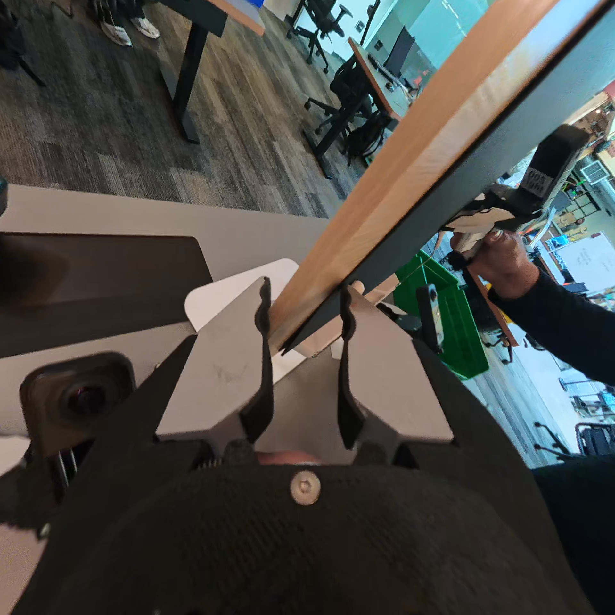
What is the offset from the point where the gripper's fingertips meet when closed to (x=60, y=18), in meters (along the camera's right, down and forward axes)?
(-1.307, -1.512, 1.213)

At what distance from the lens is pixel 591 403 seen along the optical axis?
4.31m

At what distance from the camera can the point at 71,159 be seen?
1112 mm

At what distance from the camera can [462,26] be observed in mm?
3909

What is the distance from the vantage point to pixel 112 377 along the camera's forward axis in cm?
14.1

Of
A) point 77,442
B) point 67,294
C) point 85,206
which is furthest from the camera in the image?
point 85,206

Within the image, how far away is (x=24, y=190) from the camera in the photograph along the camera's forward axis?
0.951 ft

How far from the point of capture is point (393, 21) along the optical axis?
13.503ft

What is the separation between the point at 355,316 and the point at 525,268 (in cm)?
43.9

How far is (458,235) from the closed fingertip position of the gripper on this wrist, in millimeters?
315

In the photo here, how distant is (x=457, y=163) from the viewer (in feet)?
0.33

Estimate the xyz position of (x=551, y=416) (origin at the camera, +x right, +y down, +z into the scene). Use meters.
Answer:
(3.360, 1.498, 3.554)

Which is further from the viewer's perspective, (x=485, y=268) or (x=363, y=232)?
(x=485, y=268)

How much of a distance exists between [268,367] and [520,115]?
12.3 centimetres

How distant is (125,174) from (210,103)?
1.05 m

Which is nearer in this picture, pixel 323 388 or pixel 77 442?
pixel 77 442

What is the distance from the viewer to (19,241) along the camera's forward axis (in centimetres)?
26.8

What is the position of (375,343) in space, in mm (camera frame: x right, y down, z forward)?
(24, 12, 90)

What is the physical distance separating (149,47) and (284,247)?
7.308ft

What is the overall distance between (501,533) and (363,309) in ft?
0.24

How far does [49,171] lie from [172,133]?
71.9cm

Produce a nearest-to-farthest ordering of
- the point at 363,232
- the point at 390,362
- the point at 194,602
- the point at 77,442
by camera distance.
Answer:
the point at 194,602
the point at 390,362
the point at 363,232
the point at 77,442

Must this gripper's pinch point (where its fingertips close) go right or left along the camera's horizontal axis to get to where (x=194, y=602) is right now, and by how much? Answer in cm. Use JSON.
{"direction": "left", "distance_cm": 1.6}

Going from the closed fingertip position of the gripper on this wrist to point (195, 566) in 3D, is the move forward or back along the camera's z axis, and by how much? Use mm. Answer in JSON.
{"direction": "back", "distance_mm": 112}

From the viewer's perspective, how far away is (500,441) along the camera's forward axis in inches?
2.41

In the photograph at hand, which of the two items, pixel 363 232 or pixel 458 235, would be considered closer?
pixel 363 232

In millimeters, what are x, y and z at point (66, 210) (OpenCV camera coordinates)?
(-286, -115, 307)
